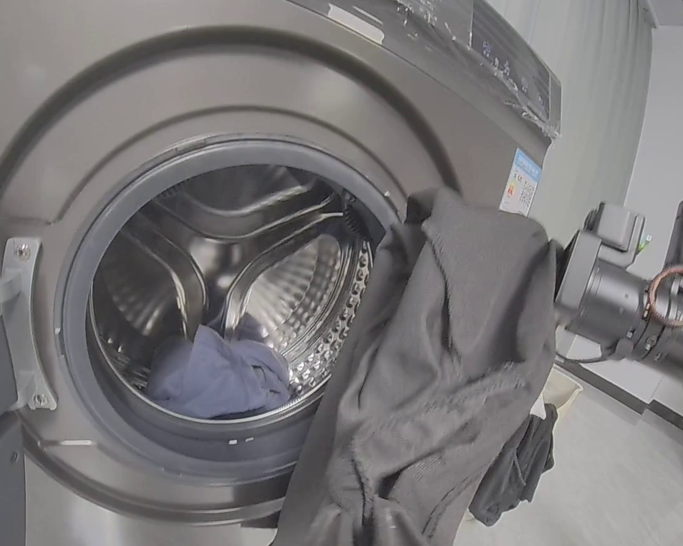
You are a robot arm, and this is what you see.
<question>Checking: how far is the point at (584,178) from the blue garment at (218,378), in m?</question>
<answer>1.910</answer>
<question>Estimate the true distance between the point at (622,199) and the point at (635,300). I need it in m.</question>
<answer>2.516</answer>
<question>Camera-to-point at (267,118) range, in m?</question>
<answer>0.223</answer>
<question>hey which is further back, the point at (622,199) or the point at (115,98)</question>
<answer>point at (622,199)</answer>
